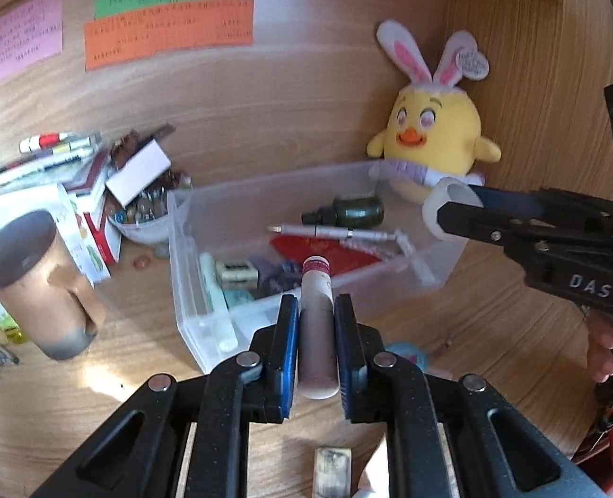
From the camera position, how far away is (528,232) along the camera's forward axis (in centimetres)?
10.6

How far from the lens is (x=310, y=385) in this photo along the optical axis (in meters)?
0.096

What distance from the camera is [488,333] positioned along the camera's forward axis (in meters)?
0.238

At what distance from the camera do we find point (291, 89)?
13.61 inches

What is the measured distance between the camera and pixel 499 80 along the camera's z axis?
29.7 centimetres

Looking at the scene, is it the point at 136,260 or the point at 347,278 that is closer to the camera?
the point at 347,278

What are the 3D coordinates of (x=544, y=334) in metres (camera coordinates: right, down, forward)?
(0.257, 0.099, 0.228)

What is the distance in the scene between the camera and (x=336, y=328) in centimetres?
10.2

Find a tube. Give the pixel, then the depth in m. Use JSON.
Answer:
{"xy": [317, 303], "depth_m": 0.121}

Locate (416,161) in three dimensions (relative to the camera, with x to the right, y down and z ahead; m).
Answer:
(0.141, -0.111, 0.343)

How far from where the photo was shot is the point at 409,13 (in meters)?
0.314

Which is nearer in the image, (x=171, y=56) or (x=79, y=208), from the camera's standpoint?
(x=79, y=208)

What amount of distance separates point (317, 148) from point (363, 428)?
1.218ft

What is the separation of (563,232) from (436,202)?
0.079 meters

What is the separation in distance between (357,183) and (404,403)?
1.021ft

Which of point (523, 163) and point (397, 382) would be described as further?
point (523, 163)

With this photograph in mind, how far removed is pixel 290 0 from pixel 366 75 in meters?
0.163

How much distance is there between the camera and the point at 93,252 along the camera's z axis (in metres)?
0.249
